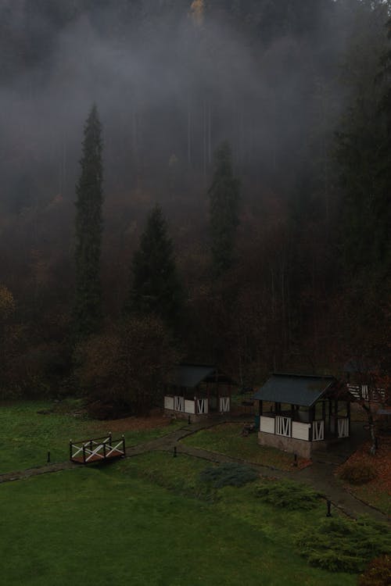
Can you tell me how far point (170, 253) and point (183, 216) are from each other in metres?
23.9

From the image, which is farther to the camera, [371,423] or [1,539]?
[371,423]

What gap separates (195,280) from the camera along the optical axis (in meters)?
55.0

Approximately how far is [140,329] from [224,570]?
79.9 feet

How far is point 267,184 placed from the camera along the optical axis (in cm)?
7806

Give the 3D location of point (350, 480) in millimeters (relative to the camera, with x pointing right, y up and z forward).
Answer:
(6848, -8296, 20406)

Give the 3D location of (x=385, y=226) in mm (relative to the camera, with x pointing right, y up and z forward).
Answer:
(12247, 4268, 29875)

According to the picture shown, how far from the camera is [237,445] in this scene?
1073 inches

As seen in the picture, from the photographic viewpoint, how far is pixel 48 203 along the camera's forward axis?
79938 mm

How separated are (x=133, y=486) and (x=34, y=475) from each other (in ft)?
16.8

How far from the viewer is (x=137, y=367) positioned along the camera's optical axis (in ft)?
117

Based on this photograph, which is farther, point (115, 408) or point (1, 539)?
point (115, 408)

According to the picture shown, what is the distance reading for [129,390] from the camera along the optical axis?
3606 centimetres

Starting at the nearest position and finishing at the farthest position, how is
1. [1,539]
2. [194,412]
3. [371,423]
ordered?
[1,539] → [371,423] → [194,412]

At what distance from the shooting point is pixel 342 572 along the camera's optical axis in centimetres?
1309

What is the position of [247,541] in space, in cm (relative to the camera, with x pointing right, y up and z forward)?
(174, -830, 1546)

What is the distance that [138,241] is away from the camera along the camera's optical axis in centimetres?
6619

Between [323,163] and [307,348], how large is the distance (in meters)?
25.3

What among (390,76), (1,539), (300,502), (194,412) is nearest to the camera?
(1,539)

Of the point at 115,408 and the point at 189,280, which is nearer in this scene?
the point at 115,408

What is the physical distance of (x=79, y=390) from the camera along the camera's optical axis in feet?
151

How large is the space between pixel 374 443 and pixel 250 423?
9.97 metres

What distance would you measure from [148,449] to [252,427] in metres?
6.87
